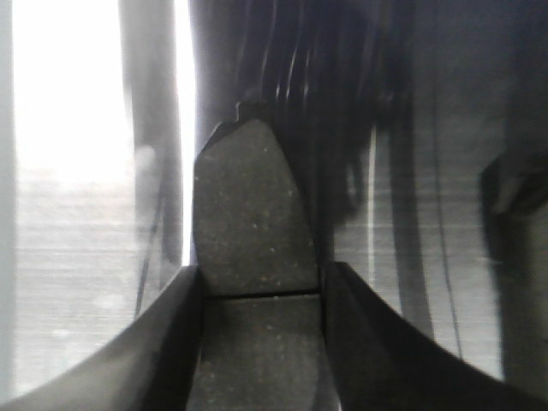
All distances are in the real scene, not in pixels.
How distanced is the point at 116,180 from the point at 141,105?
0.093 feet

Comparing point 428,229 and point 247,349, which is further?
point 428,229

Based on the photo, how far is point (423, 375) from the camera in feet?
0.23

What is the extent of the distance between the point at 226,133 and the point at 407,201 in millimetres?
69

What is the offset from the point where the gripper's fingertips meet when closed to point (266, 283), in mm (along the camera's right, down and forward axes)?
(1, -4, -5)

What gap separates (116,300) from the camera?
15.0 cm

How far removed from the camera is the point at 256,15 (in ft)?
0.50

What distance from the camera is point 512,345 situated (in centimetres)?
14.3

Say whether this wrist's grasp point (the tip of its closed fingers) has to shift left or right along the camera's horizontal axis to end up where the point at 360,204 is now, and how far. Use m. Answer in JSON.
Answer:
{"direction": "right", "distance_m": 0.035}

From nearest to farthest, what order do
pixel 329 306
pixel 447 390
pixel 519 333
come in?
pixel 447 390 → pixel 329 306 → pixel 519 333

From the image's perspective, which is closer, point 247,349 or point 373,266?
point 247,349

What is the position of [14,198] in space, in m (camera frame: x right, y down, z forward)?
(-0.090, 0.003, 0.154)

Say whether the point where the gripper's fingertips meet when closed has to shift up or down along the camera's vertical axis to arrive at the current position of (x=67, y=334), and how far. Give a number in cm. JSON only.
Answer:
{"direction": "down", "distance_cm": 2.2}

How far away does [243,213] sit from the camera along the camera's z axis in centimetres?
11.9

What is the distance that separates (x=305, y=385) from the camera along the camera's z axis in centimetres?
11.2

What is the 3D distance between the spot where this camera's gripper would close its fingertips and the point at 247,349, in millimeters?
15

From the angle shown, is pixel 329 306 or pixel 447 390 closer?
pixel 447 390

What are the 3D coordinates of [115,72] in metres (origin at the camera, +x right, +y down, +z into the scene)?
(-0.054, -0.043, 0.156)

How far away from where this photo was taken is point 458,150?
14.8 centimetres

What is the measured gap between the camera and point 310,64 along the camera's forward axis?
0.500 ft

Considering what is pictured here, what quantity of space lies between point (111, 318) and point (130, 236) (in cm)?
2.9

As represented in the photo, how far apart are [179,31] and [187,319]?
0.10 meters

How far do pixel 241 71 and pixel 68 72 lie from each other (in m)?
0.06

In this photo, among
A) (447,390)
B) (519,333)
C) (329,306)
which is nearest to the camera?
(447,390)

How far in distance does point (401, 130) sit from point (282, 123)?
4.2 centimetres

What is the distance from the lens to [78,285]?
151mm

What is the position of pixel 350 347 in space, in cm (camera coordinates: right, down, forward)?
(1.9, 3.5, 9.4)
